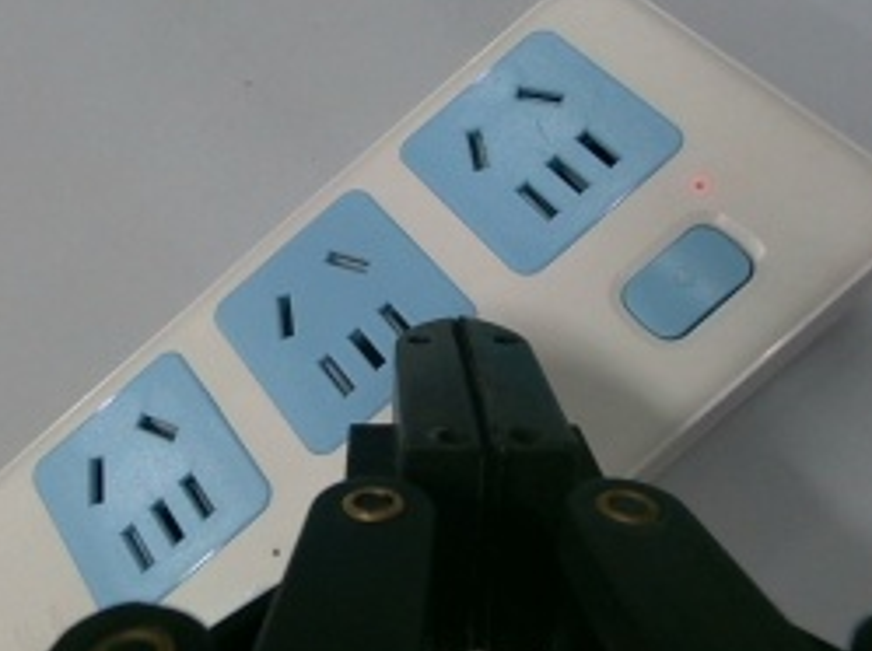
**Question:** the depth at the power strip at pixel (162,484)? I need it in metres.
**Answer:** around 0.123 metres

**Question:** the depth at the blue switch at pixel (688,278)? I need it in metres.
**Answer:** around 0.110 metres

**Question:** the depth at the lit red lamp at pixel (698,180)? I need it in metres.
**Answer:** around 0.114 metres

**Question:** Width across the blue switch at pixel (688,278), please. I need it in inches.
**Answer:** around 0.4 inches

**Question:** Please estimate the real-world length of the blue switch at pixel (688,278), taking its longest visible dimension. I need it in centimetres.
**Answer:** around 1.8 centimetres

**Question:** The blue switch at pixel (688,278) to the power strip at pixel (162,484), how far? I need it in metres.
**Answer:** around 0.087 metres

